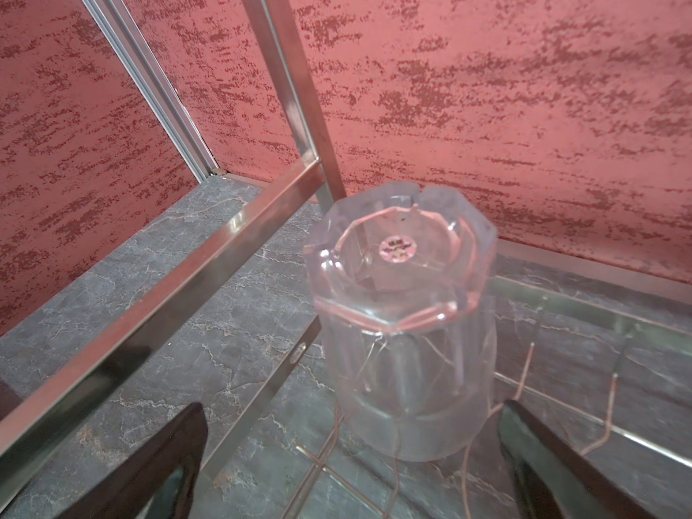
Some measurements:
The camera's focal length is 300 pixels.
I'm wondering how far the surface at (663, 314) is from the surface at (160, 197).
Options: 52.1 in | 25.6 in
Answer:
25.6 in
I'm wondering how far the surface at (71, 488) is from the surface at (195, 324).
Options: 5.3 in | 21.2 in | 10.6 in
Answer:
5.3 in
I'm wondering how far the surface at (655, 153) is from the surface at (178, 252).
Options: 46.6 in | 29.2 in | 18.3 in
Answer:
18.3 in
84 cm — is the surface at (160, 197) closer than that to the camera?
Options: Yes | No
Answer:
Yes
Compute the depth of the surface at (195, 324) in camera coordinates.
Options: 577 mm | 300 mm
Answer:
300 mm
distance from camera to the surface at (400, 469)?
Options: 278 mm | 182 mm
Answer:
182 mm
